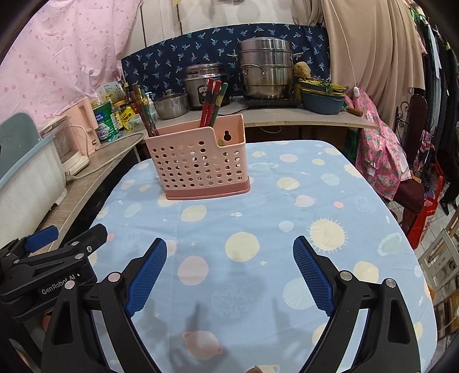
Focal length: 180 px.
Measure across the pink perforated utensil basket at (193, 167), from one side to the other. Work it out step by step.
Physical span ≈ 16.0 cm
Edge pixels: (192, 121), (204, 198)
Span in the image = √((204 - 192)² + (198 - 121)²) = 78 px
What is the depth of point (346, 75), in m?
0.778
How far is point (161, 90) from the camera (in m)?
1.062
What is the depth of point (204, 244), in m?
0.274
